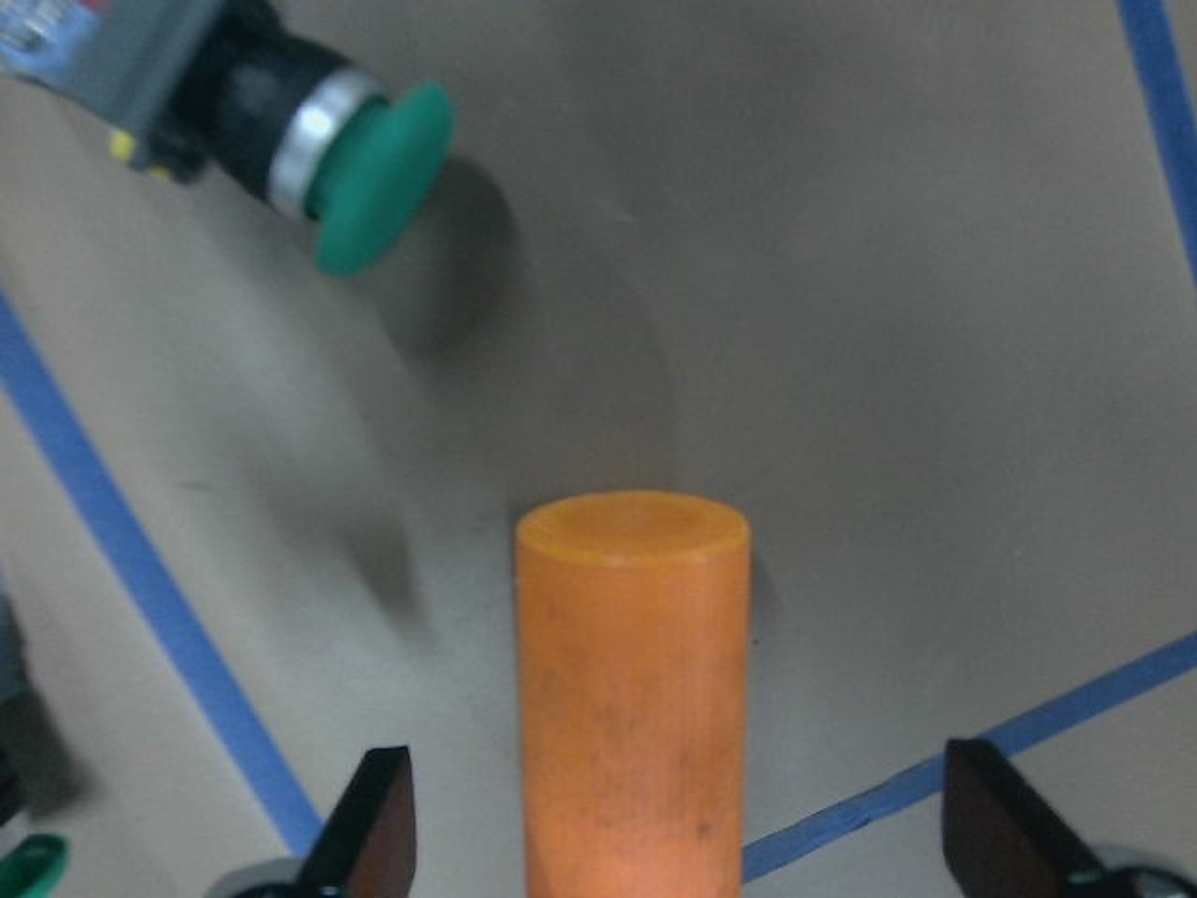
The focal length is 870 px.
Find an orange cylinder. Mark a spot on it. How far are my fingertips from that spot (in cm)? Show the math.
Where the fingertips would meet: pixel (671, 763), depth ~ 16.0 cm
Orange cylinder: pixel (633, 579), depth ~ 15.1 cm
Ahead = object depth - fingertip depth = 15.1 - 16.0 = -0.9 cm
Right of the fingertips ~ -0.7 cm
Down from the fingertips ~ -3.5 cm
Distance = sqrt(ahead**2 + right**2 + down**2) = sqrt((-0.9)**2 + (-0.7)**2 + (-3.5)**2) = 3.7 cm
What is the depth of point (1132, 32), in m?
0.184
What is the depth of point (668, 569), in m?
0.152
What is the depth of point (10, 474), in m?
0.177
